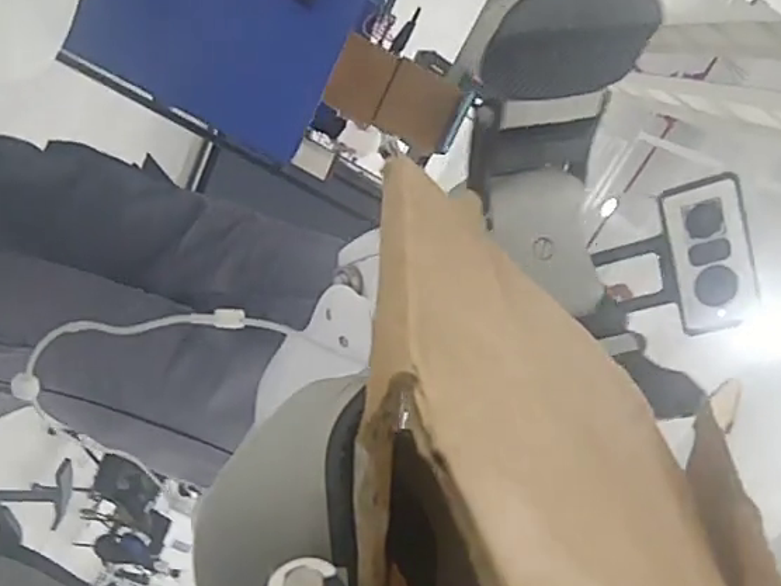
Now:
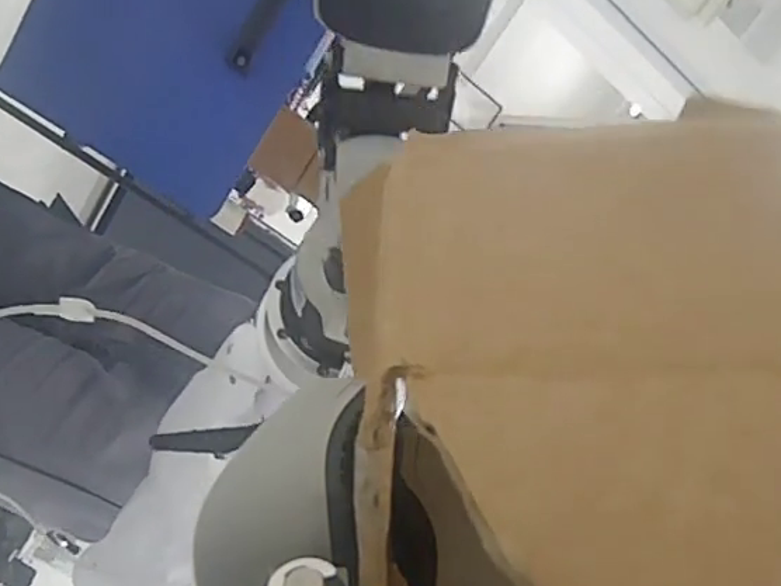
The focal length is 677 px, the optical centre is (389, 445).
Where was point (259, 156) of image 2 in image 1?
[332, 88]
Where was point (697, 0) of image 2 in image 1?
out of view
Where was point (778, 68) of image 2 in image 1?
out of view
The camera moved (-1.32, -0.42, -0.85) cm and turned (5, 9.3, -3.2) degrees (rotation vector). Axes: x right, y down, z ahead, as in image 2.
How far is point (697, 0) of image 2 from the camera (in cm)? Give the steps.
In image 1: out of view, so can't triangulate
Depth by eye ~ 514.7 cm
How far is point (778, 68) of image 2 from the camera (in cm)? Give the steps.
In image 1: out of view, so can't triangulate
Depth by eye ~ 542.3 cm
